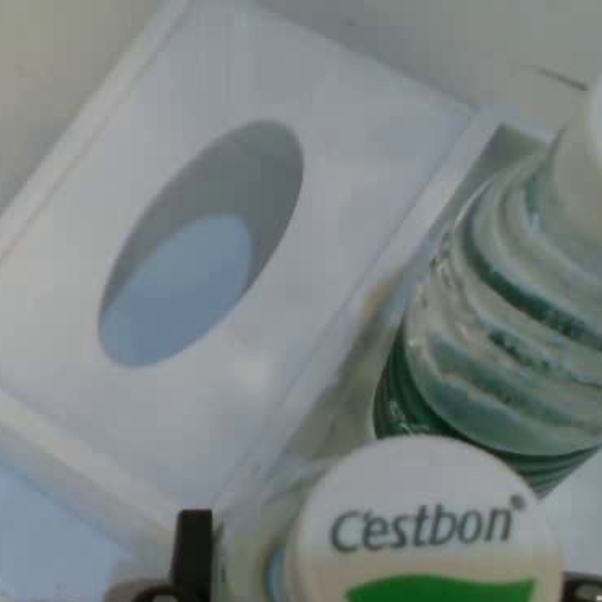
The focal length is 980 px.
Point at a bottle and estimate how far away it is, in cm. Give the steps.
Location: (403, 597)
Endpoints: (214, 574), (562, 574)
Span in pixels = 562 - 214 = 348 px
Physical span ≈ 5.2 cm
Depth = focal length · physical span / span in pixels = 980 · 5.2 / 348 = 14.6 cm
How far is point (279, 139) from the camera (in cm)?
30.0
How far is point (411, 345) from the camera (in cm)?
23.6
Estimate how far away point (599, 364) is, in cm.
19.8
